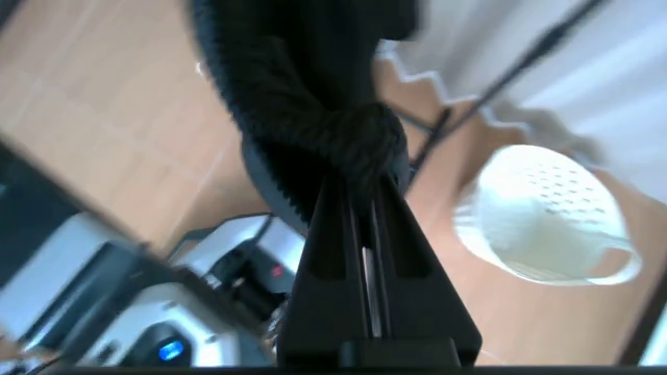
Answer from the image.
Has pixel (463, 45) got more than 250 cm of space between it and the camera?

no

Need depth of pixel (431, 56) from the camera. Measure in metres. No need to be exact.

approx. 1.18 m

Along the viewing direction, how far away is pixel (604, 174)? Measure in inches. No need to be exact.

approx. 51 in

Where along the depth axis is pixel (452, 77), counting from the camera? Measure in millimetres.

approx. 1215 mm

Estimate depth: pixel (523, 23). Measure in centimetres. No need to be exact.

approx. 82 cm

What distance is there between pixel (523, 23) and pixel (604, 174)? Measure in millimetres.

approx. 841 mm

